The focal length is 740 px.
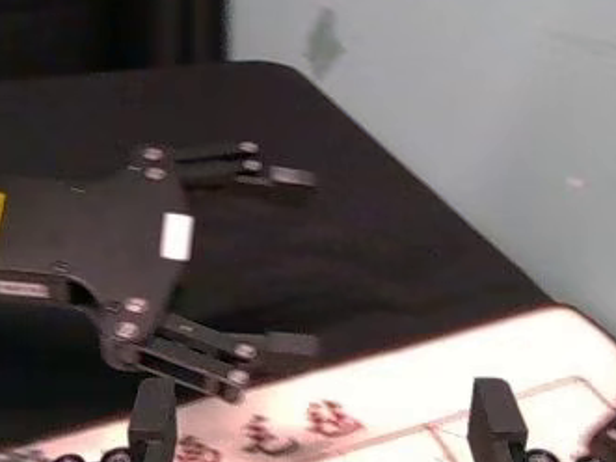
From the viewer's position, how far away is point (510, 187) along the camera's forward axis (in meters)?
0.504

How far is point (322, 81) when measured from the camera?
72.5cm

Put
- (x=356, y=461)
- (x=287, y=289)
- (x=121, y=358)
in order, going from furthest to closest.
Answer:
(x=287, y=289)
(x=356, y=461)
(x=121, y=358)

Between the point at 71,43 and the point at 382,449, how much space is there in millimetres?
794

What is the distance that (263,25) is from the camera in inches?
32.91

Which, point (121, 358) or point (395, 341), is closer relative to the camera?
point (121, 358)

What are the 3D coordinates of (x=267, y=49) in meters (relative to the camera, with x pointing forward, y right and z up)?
(0.836, -0.047, 0.211)

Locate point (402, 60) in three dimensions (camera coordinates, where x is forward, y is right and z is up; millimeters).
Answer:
(594, 78, 140)

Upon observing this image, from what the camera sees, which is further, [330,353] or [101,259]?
[330,353]

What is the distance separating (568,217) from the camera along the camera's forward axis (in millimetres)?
462

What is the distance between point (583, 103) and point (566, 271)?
10.8 cm

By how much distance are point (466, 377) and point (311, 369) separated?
8.4 centimetres

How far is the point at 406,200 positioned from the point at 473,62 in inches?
4.36

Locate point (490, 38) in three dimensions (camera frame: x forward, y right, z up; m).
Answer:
(0.497, 0.125, 0.133)

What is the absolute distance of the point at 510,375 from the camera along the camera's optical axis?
16.15 inches

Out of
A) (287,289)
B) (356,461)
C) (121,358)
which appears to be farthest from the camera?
(287,289)

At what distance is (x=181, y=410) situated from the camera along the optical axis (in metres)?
0.374

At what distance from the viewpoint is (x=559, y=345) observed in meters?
0.432

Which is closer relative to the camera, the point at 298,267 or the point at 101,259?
the point at 101,259

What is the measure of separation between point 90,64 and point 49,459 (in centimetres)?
76.4

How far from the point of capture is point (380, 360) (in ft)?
1.353

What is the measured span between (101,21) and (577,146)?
0.733 meters

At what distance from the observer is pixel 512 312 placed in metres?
0.452
